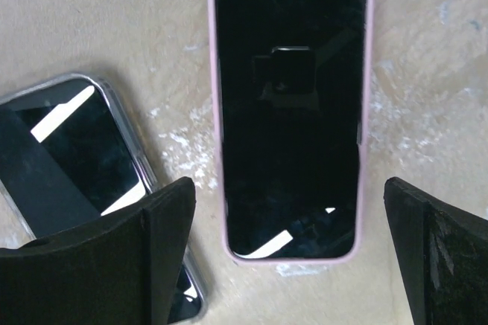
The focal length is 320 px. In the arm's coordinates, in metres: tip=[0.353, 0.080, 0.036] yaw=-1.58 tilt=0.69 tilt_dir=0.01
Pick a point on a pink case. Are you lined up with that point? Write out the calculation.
Pink case: pixel (366, 98)
Spot straight below the gripper: (290, 174)
Offset right in the image ~ 0.038 m
Offset up in the image ~ 0.038 m
Image right, in the arm's axes = (cos(yaw), sin(yaw)) = (cos(-1.58), sin(-1.58)) = (-0.009, -1.000)
Image up, in the arm's axes = (-sin(yaw), cos(yaw)) = (1.000, -0.009)
Move = offset right * image right + offset up * image up = 0.038 * (-0.009, -1.000) + 0.038 * (1.000, -0.009) = (0.038, -0.038) m
Goal = tip + move = (0.353, 0.080) + (0.038, -0.038) = (0.391, 0.042) m
Length of the move = sqrt(0.038**2 + (-0.038)**2) = 0.054 m
Lined up (within 0.02 m)? 0.054 >= 0.02, so no
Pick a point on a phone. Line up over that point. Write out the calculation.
Phone: pixel (292, 14)
Spot straight below the gripper: (290, 174)
Offset right in the image ~ 0.000 m
Offset up in the image ~ 0.077 m
Image right, in the arm's axes = (cos(yaw), sin(yaw)) = (cos(-1.58), sin(-1.58)) = (-0.009, -1.000)
Image up, in the arm's axes = (-sin(yaw), cos(yaw)) = (1.000, -0.009)
Move = offset right * image right + offset up * image up = 0.000 * (-0.009, -1.000) + 0.077 * (1.000, -0.009) = (0.077, -0.001) m
Goal = tip + move = (0.353, 0.080) + (0.077, -0.001) = (0.430, 0.079) m
Length of the move = sqrt(0.077**2 + (-0.001)**2) = 0.077 m
Lined up to begin with (within 0.02 m)? 0.077 >= 0.02, so no
